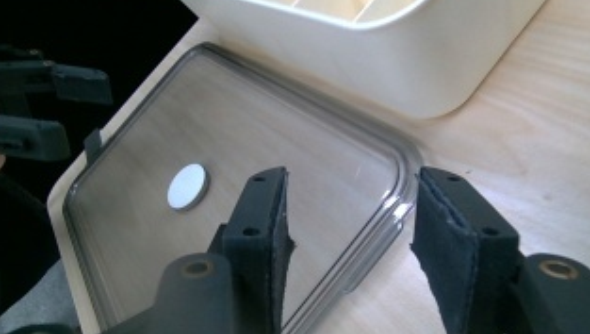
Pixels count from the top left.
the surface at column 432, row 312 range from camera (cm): 16.7
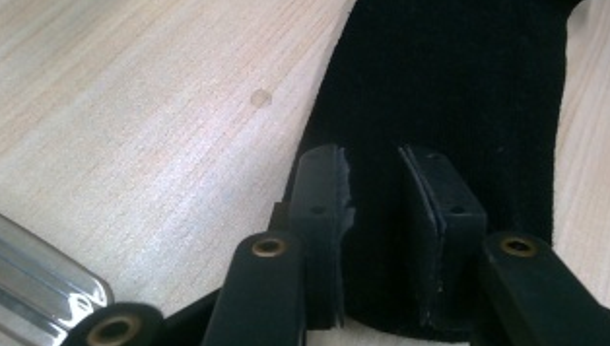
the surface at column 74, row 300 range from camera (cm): 9.4
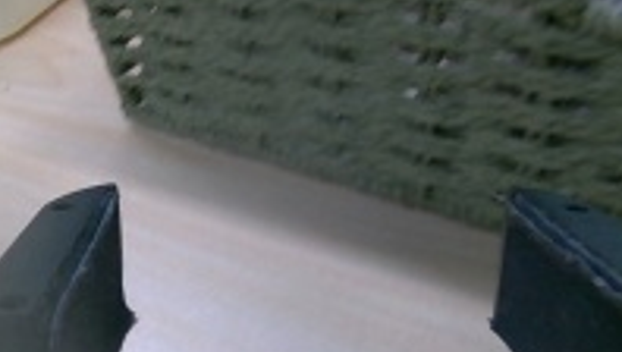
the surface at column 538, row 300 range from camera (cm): 8.9
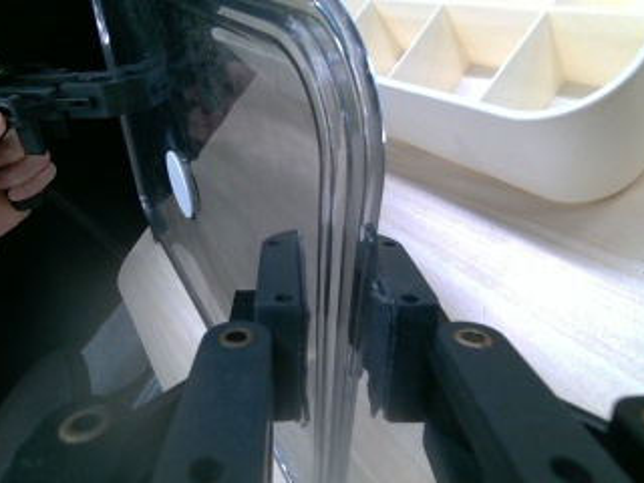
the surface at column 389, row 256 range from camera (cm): 10.4
